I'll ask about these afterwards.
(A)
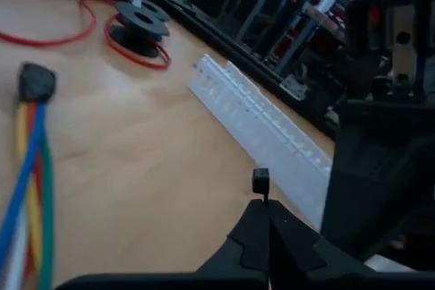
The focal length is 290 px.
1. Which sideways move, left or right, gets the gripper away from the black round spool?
Right
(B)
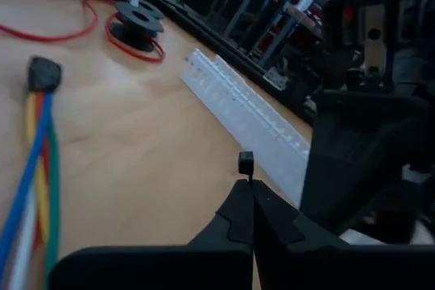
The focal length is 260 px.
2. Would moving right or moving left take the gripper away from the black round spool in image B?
Right
